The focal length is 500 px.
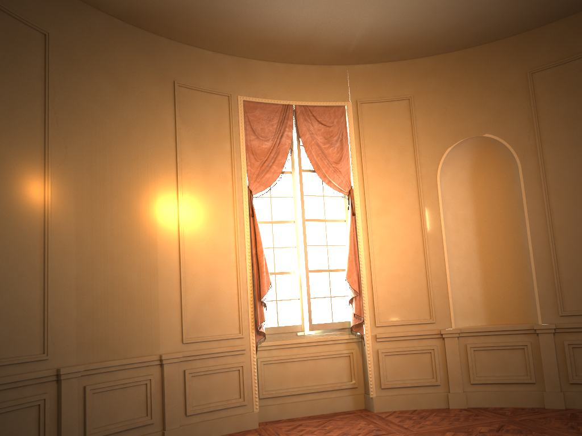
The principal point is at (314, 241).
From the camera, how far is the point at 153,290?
16.3ft

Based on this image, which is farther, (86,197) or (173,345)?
(173,345)

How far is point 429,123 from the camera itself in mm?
6214

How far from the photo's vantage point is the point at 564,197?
5521mm

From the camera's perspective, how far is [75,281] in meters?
4.35

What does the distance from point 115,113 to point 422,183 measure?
11.6ft

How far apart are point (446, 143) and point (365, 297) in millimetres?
2115

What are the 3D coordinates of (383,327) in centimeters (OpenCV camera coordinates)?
(82, 102, 595)

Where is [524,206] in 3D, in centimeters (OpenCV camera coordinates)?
(239, -40, 573)

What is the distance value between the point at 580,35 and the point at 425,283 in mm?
3217

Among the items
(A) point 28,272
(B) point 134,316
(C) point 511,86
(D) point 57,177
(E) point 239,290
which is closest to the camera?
(A) point 28,272

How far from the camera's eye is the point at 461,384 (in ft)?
18.8

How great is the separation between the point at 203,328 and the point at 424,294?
2.58 meters

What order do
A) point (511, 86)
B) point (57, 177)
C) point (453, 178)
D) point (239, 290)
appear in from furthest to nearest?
point (453, 178)
point (511, 86)
point (239, 290)
point (57, 177)

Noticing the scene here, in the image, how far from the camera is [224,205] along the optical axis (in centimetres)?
563

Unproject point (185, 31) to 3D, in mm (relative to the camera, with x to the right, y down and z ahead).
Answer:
(-1380, -2252, 5405)

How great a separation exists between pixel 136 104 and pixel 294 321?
9.67 feet

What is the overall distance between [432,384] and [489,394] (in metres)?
0.63

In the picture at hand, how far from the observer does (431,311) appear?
5923mm

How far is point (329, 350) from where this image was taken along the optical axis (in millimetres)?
6055

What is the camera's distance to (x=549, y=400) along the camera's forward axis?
17.6 ft

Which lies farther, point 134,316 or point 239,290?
point 239,290

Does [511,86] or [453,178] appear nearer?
[511,86]
